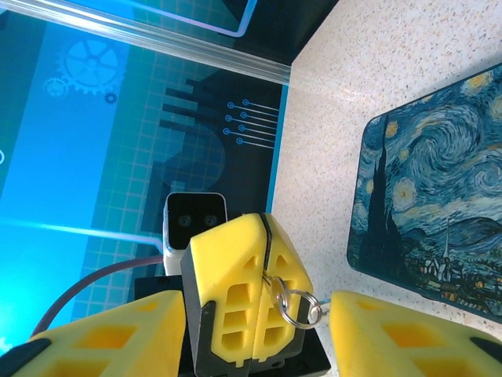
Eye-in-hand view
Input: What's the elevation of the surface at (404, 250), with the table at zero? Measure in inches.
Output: 2.9 inches
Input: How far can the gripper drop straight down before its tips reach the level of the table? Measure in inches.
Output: 7.6 inches
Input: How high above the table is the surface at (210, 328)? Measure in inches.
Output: 7.9 inches
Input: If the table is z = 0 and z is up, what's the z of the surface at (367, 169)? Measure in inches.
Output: 2.9 inches
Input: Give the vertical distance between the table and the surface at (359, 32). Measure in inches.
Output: 0.0 inches
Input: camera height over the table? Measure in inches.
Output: 8.7 inches
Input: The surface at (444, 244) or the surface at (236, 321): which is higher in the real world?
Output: The surface at (236, 321)
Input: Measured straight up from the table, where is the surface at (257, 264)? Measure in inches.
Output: 7.4 inches
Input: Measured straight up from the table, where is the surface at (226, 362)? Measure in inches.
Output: 7.5 inches
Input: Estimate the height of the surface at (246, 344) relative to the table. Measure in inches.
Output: 7.2 inches
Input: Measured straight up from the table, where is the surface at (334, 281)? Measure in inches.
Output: 0.0 inches
